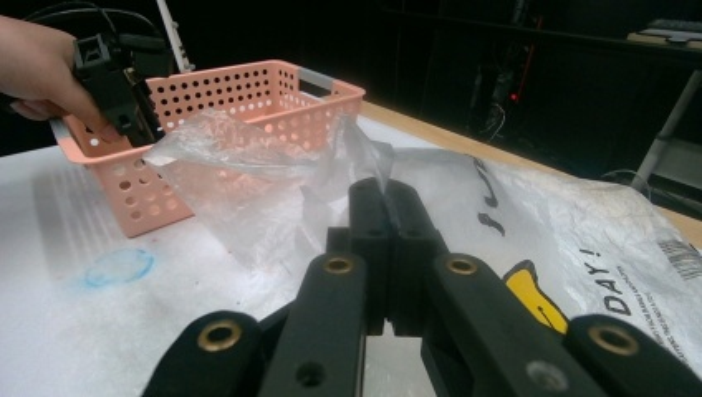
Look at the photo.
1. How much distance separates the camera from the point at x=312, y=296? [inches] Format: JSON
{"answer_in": 2.5}
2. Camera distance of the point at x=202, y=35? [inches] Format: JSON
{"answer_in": 45.4}
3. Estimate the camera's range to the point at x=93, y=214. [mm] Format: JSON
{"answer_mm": 346}
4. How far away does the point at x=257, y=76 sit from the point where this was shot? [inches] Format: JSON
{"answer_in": 21.5}
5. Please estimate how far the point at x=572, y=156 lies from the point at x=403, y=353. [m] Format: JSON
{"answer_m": 1.792}
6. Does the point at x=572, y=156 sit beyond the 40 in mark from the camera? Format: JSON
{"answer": true}
